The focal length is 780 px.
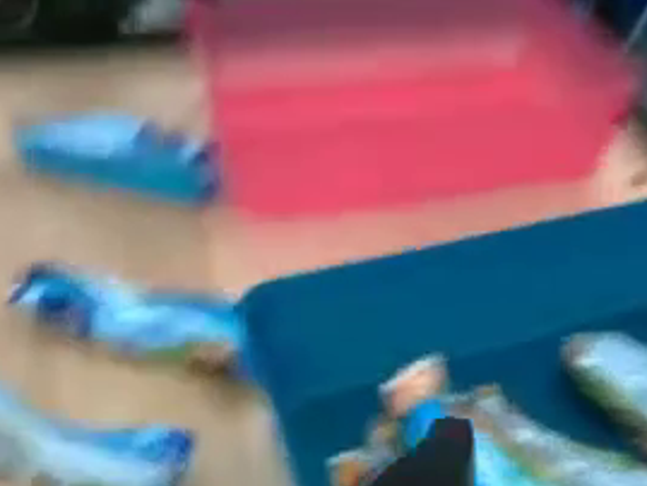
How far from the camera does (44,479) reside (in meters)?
0.315

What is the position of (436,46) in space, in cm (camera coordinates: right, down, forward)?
(8.4, -14.2, 57.8)

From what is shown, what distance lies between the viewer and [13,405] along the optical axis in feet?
1.086

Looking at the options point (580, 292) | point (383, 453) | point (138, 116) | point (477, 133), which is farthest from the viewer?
point (138, 116)

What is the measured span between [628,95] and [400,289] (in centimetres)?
21.5

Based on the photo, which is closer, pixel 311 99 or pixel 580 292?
pixel 580 292

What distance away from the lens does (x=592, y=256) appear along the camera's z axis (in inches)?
13.91

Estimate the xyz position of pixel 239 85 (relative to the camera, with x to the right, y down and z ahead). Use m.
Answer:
(-0.054, -0.108, 0.576)

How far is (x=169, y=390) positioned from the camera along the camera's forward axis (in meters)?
0.363

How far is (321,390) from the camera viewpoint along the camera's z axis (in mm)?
349

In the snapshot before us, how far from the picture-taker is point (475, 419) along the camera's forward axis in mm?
281

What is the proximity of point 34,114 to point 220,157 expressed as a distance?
186 mm

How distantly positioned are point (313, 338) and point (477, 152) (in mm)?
177

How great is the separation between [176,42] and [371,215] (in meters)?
0.267

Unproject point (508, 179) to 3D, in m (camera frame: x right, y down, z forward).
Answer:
(0.113, -0.039, 0.470)

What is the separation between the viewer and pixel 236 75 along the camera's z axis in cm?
57.4

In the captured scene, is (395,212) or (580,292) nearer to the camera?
(580,292)

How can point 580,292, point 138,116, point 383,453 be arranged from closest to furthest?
point 383,453 < point 580,292 < point 138,116

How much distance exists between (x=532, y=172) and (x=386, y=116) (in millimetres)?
104

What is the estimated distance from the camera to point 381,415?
30.9 cm

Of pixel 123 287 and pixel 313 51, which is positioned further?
pixel 313 51

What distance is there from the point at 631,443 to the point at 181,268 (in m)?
0.245

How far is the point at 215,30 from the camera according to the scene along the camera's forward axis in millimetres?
560
